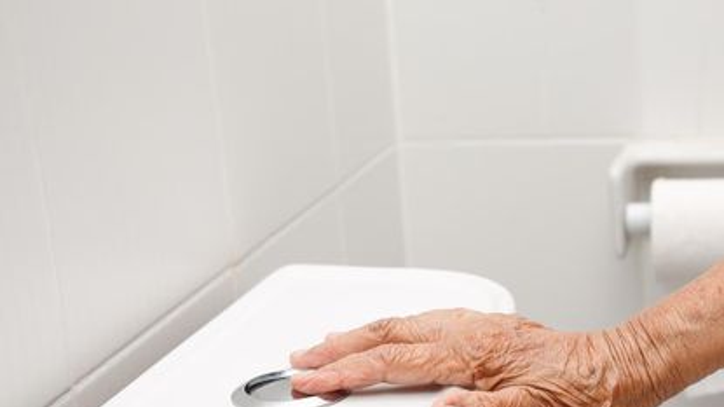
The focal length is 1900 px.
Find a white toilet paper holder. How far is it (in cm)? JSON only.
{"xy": [696, 166], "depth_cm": 139.5}
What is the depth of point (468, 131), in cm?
144.7
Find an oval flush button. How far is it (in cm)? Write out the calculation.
Pixel: (280, 395)
Opposite edges: (232, 392), (346, 395)
Span in pixels = √((346 − 232)² + (395 − 392)²) = 114 px
Actual span ≈ 5.6 cm
Depth = focal length × actual span / span in pixels = 1900 × 5.6 / 114 = 93.3 cm
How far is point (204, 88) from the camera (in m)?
1.060
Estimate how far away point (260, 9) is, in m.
1.144
